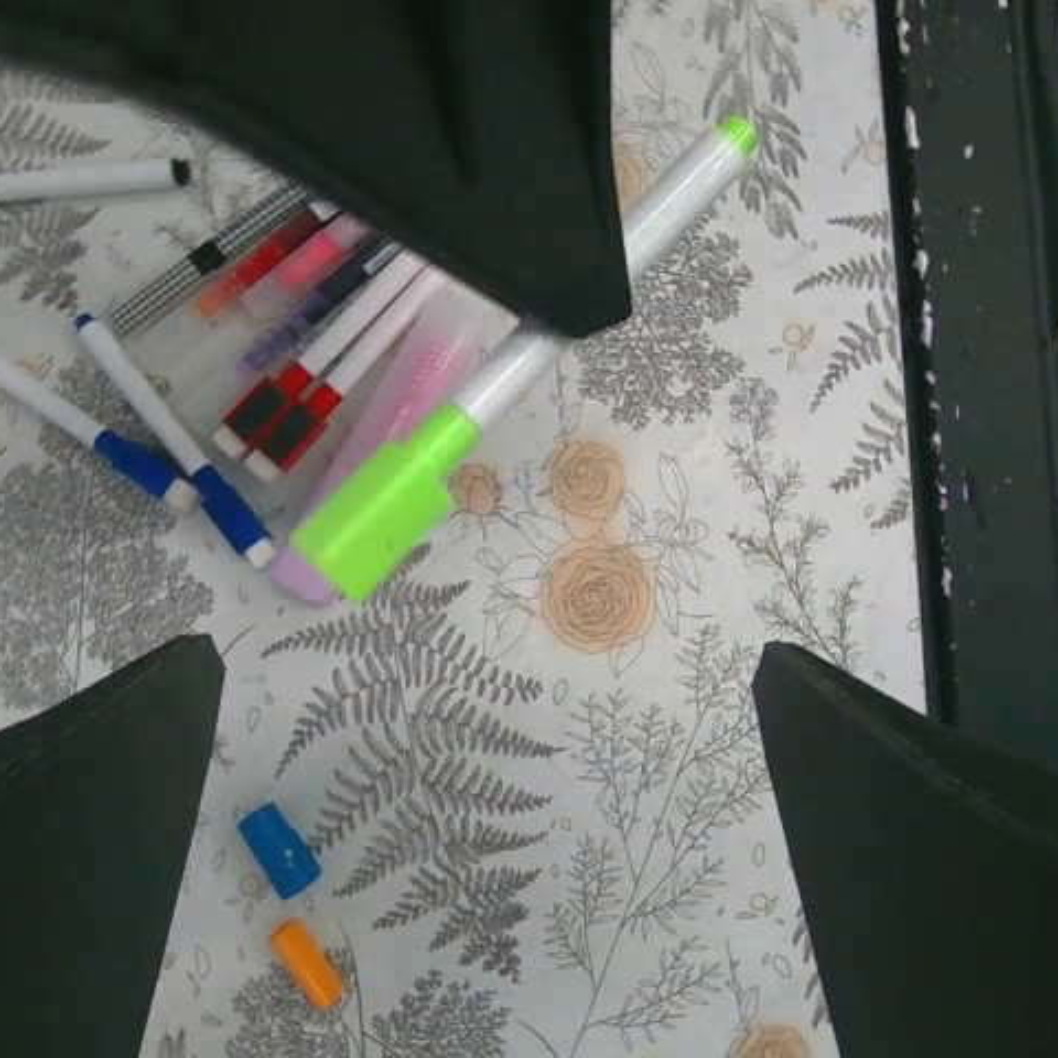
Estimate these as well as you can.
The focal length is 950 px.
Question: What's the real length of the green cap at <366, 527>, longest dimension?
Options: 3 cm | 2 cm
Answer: 3 cm

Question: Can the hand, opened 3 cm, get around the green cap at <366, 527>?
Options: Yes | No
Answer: Yes

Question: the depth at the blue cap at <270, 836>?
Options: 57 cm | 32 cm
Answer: 32 cm

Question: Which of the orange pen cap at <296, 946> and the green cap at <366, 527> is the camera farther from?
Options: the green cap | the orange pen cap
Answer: the orange pen cap

